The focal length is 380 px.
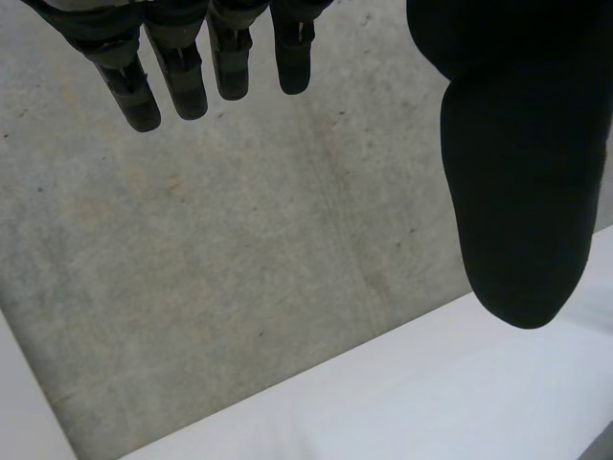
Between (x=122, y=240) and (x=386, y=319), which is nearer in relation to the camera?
(x=122, y=240)

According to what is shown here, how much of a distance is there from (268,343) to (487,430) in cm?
38.6

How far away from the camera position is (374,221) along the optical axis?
719 millimetres

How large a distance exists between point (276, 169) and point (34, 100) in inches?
15.46

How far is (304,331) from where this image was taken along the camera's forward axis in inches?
27.76

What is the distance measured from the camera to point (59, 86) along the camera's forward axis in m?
0.588

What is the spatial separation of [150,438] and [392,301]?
50.5 centimetres

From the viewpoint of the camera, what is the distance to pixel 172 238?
0.643 m

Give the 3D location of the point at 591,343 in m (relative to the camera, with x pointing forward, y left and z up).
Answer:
(0.494, -0.377, -0.147)

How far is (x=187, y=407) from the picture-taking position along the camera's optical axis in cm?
66.8

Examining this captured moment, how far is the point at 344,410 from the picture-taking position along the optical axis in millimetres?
549

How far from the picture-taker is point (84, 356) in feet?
2.057

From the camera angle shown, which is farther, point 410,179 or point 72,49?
point 410,179

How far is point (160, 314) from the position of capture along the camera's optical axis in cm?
64.8

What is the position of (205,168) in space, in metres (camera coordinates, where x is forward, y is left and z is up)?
(0.645, 0.175, 0.112)

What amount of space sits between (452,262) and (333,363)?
31.4 centimetres

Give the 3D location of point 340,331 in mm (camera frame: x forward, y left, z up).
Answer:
(720, -63, -188)

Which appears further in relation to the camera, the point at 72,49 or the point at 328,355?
the point at 328,355

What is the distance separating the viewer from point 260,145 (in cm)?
66.3

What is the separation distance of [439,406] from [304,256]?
1.084 ft

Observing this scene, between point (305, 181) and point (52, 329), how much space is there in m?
0.492
